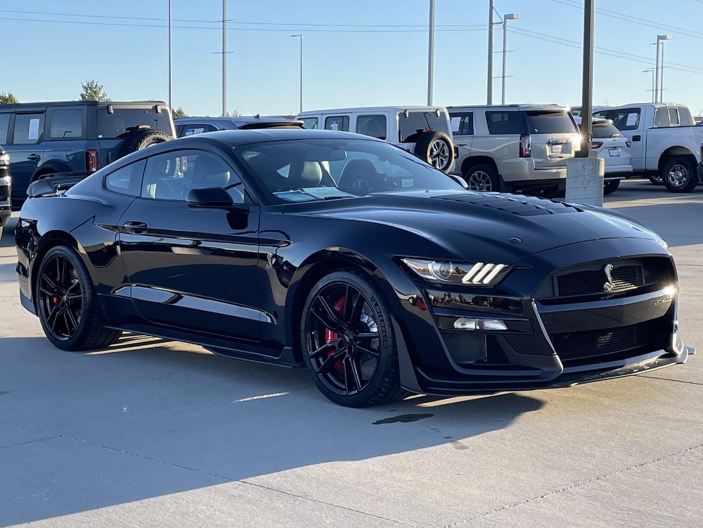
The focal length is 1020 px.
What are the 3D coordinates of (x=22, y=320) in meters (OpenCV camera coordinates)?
(-2.67, 0.46, 8.24)

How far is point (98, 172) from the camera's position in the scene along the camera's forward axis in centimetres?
722

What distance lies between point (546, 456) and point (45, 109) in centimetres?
1322

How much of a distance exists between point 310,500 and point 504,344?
53.6 inches

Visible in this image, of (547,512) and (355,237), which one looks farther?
(355,237)

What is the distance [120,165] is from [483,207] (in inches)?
111

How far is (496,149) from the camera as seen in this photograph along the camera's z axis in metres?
19.9

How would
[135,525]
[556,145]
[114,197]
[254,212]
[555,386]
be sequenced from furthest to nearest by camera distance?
1. [556,145]
2. [114,197]
3. [254,212]
4. [555,386]
5. [135,525]

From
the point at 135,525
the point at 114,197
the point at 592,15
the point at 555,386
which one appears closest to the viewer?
the point at 135,525

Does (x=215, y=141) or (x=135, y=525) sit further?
(x=215, y=141)

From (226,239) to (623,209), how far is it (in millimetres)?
14597

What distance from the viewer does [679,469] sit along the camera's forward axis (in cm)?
418

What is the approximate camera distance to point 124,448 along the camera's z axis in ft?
15.3

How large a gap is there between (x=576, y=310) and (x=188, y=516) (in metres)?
2.12

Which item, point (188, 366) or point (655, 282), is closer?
point (655, 282)

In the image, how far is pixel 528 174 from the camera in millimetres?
19453

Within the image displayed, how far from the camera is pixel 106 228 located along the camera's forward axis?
6.72m

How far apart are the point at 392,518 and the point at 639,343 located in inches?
80.7

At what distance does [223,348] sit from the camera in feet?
19.5

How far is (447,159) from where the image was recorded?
17359 mm

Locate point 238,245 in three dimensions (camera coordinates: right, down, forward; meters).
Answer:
(-0.64, -0.10, 5.77)

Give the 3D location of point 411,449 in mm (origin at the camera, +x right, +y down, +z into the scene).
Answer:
(266, 830, 4543)

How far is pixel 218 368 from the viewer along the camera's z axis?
21.0ft
